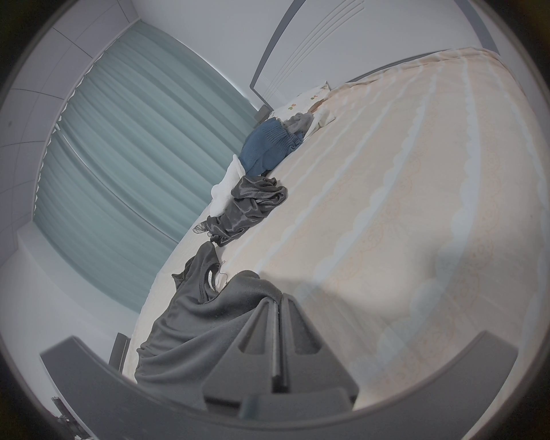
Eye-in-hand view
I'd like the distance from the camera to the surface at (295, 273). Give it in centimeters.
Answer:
about 14.2 centimeters
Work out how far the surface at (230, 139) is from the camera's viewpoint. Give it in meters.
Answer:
about 1.400 meters
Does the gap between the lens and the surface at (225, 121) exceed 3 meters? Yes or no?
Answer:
no
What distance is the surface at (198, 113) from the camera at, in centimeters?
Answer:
about 119.3 centimeters
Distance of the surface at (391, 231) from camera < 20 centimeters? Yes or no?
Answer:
yes
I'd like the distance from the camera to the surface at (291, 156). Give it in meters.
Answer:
about 0.390 meters
